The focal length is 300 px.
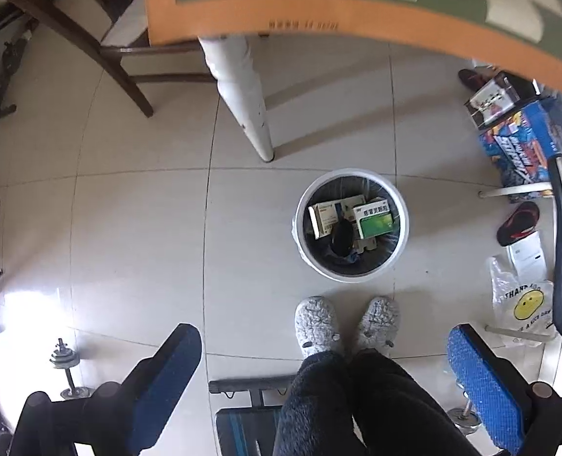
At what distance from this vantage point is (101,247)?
94.3cm

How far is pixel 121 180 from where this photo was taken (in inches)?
37.56

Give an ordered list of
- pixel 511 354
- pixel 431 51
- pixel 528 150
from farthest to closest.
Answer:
pixel 431 51, pixel 511 354, pixel 528 150

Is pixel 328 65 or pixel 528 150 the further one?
pixel 328 65

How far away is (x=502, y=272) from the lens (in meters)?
0.797

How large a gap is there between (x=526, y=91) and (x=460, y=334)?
0.953 meters

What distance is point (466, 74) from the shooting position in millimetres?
871

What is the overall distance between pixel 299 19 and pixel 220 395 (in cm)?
99.7

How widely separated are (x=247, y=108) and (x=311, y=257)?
1.062ft

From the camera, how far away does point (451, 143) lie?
0.875 meters

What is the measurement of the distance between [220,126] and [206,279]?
49.3cm

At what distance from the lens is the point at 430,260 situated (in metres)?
0.854

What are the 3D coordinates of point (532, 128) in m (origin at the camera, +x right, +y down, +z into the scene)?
(0.697, -0.299, 0.590)

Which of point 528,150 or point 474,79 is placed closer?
point 528,150

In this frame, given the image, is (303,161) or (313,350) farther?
(303,161)

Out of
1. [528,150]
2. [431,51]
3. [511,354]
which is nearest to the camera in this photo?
[528,150]

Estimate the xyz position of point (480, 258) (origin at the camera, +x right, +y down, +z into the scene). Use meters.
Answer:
(0.661, 0.100, 0.839)

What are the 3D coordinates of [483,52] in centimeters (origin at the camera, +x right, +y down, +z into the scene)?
(19.3, -18.1, 20.9)

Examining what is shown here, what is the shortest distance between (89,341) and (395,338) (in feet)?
3.648

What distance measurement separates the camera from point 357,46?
927mm

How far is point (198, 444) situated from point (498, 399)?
115.0cm

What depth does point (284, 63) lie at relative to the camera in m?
0.940

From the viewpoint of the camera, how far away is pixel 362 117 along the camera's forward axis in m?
0.905
